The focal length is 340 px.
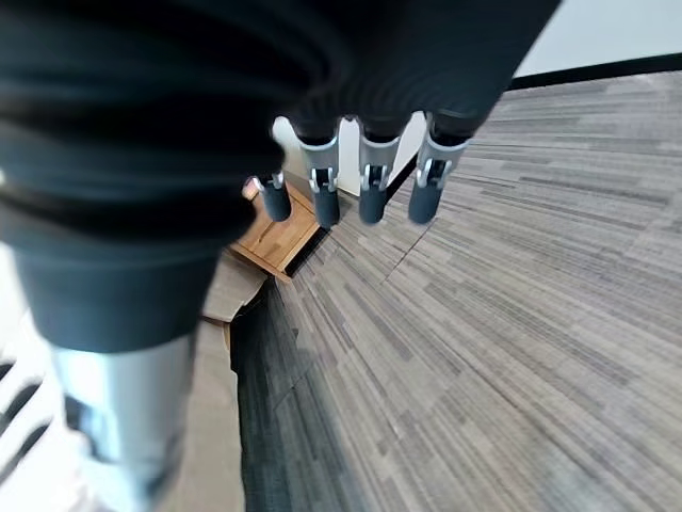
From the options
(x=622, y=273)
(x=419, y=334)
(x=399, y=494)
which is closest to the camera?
(x=622, y=273)

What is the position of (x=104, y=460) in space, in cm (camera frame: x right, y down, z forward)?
(-6.6, 5.6, 10.1)

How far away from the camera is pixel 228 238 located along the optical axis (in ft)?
0.253

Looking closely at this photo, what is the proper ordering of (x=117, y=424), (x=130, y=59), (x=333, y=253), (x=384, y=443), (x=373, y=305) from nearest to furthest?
(x=130, y=59) → (x=117, y=424) → (x=384, y=443) → (x=373, y=305) → (x=333, y=253)

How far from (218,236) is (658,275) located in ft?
2.514

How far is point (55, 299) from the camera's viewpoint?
0.071 metres

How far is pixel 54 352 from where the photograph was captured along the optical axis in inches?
3.18

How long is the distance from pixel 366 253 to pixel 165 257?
120.7 centimetres

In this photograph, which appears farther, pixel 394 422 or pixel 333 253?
pixel 333 253

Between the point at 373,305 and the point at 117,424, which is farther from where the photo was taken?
the point at 373,305

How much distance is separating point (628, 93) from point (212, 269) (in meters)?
1.140

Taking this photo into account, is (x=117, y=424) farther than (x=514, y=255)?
No

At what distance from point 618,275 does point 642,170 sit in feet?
0.836

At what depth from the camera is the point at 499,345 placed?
0.703 m

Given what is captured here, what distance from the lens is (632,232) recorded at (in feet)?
2.084

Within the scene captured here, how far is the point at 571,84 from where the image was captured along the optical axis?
37.95 inches

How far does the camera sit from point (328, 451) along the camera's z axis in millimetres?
883

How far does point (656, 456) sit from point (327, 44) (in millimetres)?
666

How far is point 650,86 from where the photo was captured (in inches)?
30.45

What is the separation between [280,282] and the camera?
1676mm

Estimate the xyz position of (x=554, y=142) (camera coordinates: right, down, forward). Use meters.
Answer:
(0.604, -0.344, 0.891)

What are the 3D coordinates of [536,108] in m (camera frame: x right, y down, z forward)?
(0.635, -0.495, 1.016)

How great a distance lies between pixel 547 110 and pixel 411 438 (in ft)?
3.208
